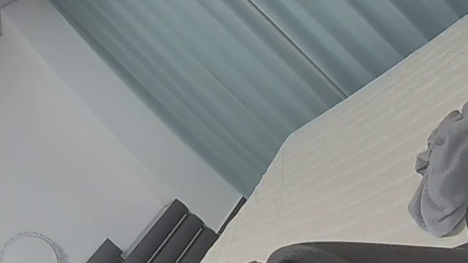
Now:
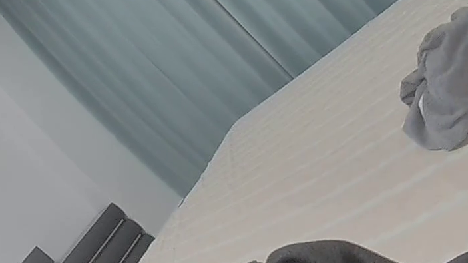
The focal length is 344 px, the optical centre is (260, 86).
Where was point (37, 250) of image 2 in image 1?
[108, 242]
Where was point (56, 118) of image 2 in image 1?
[124, 120]
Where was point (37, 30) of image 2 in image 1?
[104, 40]
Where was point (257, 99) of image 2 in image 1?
[311, 110]
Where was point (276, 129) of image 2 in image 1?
[320, 158]
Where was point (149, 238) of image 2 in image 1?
[210, 234]
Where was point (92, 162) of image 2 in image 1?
[158, 160]
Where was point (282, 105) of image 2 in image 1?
[329, 129]
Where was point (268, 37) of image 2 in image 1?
[320, 54]
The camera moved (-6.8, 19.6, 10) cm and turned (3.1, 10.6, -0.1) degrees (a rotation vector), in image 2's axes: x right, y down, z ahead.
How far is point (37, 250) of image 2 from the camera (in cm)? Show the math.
Match in image 1: (108, 242)
Lens distortion: too large to triangulate
Depth ≈ 193.8 cm
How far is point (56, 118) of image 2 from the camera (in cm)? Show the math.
Match in image 1: (124, 120)
Lens distortion: too large to triangulate
Depth ≈ 251.8 cm
